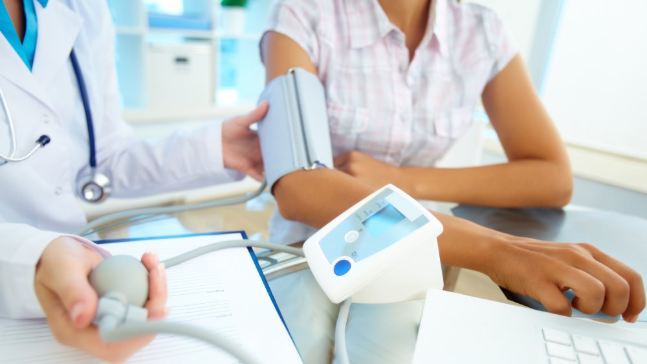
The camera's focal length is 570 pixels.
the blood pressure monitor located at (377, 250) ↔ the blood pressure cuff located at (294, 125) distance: 23.3 cm.
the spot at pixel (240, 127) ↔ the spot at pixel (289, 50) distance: 13.2 cm.
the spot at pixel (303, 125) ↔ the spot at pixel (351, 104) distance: 20.5 cm.
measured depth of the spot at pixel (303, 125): 65.0 cm.
